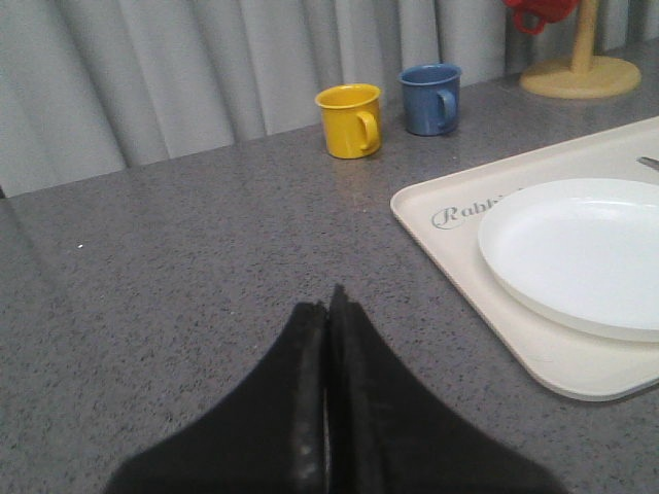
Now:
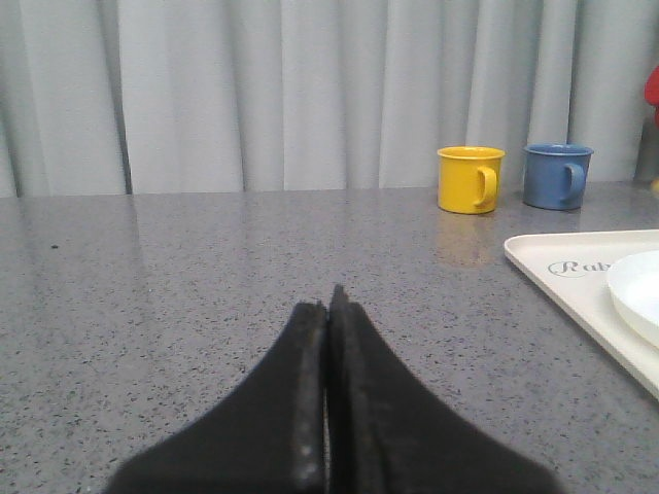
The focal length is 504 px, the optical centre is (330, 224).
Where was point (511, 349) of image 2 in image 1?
[406, 331]
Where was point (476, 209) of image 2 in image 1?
[363, 153]
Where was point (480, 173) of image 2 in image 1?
[360, 120]
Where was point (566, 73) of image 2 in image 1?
out of view
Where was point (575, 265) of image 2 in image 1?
[454, 211]
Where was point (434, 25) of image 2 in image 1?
out of view
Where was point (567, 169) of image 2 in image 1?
[439, 97]
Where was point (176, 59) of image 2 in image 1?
[4, 45]
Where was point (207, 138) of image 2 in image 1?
[69, 123]
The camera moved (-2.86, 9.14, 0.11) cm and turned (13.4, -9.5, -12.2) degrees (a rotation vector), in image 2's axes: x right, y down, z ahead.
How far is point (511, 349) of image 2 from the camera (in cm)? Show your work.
Same point in image 1: (406, 331)
Lens distortion: small
Without the rotation = (406, 331) rotated by (-13.4, 9.5, 12.2) degrees = (463, 495)
Parallax in y = 495 - 349 = 146 px
Pixels from centre = 495 - 224 = 271 px
Depth = (focal length · move down - pixels from centre · move ahead) / parallax = (504 · 9.14 - 271 · 0.11) / 146 = (4606.56 - 29.81) / 146 = 4576.75 / 146 = 31.3 cm
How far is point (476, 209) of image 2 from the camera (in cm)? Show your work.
Same point in image 1: (363, 153)
Lens distortion: small
Without the rotation = (363, 153) rotated by (-13.4, 9.5, 12.2) degrees = (450, 288)
Parallax in y = 288 - 209 = 79 px
Pixels from centre = 288 - 224 = 64 px
Depth = (focal length · move down - pixels from centre · move ahead) / parallax = (504 · 9.14 - 64 · 0.11) / 79 = (4606.56 - 7.04) / 79 = 4599.52 / 79 = 58.2 cm
